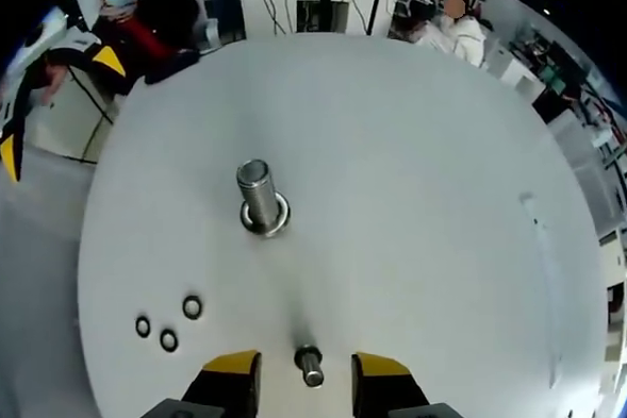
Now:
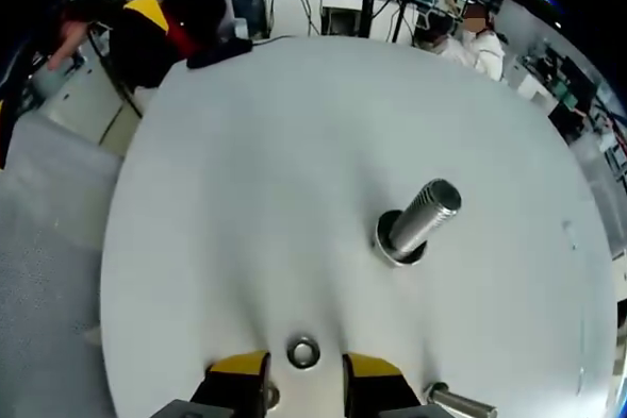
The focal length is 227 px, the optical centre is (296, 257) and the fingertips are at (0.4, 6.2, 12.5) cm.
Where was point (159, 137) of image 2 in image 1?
[128, 147]
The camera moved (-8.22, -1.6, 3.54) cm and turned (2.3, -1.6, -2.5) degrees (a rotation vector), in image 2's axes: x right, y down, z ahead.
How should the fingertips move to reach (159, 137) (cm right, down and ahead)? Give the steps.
Match in image 1: (128, 147)
Lens distortion: too large to triangulate
Depth by eye ≈ 18.4 cm
Right of the camera ≈ -14.6 cm
Down from the camera ≈ -12.8 cm
Offset = (right, down, depth) − fingertips = (-14.6, -12.8, 18.4) − (0.4, 6.2, 12.5) = (-15.0, -19.0, 5.9) cm
If I closed now, would that point be between the fingertips? no
